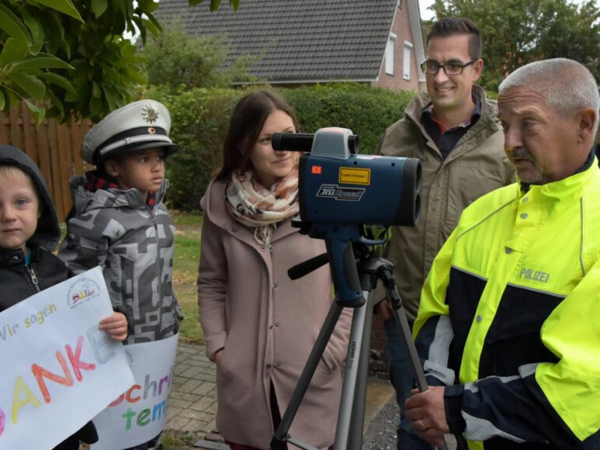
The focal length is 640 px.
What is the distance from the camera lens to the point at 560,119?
5.22 ft

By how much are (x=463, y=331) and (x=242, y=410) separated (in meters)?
0.95

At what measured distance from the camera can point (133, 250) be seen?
8.36 ft

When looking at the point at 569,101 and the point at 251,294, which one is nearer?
the point at 569,101

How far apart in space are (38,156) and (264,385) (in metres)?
8.42

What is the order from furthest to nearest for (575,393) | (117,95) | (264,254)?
(117,95)
(264,254)
(575,393)

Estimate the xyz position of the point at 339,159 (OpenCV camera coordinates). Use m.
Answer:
(0.10, -0.16, 1.57)

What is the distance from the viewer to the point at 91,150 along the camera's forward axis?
2.69 m

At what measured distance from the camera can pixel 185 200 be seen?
1254 centimetres

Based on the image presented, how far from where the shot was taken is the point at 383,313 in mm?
2807

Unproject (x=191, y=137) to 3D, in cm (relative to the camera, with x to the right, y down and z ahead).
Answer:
(-198, -160, 1185)

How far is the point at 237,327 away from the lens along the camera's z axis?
94.1 inches

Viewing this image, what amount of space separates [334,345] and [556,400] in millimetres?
984

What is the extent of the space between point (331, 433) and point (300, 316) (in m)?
0.45

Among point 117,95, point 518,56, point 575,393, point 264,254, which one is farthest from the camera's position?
point 518,56

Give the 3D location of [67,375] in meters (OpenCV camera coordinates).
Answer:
(-0.77, 0.50, 2.17)

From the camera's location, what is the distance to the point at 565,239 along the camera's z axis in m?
1.56

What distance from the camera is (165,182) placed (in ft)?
9.15

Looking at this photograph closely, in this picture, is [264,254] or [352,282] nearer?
[352,282]

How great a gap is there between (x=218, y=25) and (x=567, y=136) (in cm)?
2311

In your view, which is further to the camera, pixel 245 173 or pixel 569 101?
pixel 245 173

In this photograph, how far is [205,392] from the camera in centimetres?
438

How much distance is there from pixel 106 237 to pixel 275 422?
0.95 m
